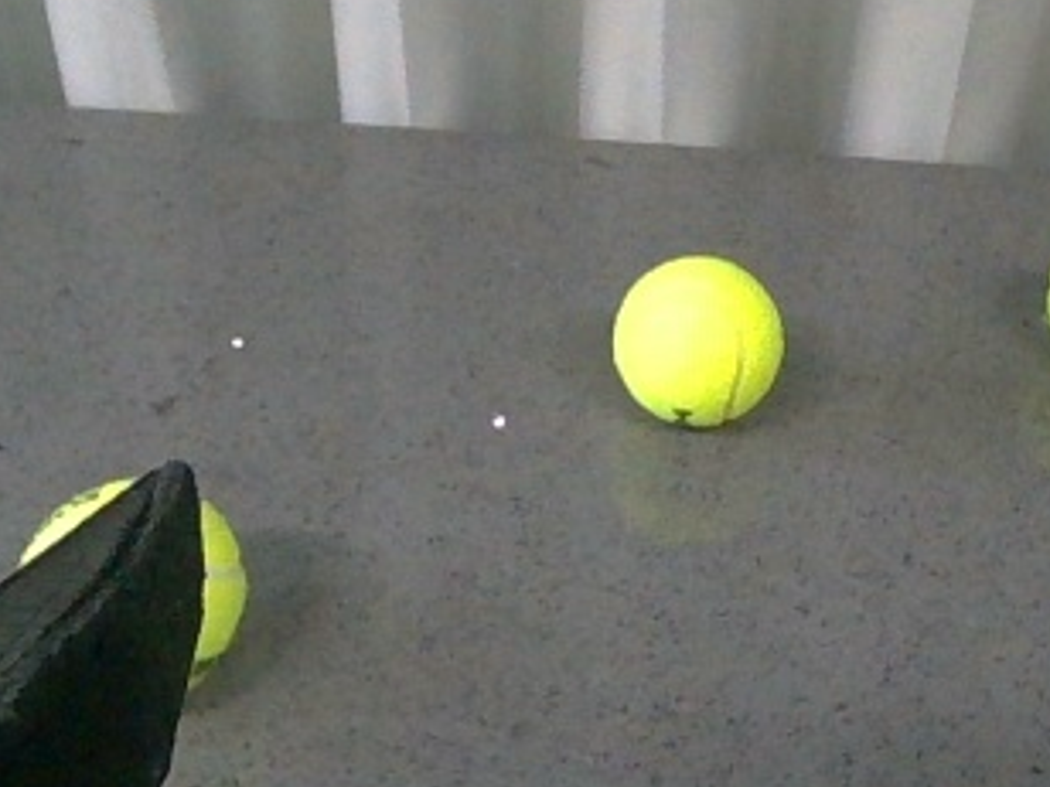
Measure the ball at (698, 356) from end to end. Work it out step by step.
Actual size ≈ 6.7 cm
Edges: (698, 257), (698, 427)
Size in the image = 427 − 257 = 170 px
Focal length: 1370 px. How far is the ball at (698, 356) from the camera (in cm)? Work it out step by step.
Distance from the camera = focal length × actual size / size in the image = 1370 × 6.7 / 170 = 54.0 cm
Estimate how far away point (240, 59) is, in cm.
78.3
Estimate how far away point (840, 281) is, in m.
0.657
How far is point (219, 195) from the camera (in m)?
0.695
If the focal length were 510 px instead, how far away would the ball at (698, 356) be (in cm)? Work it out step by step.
Distance from the camera = focal length × actual size / size in the image = 510 × 6.7 / 170 = 20.1 cm
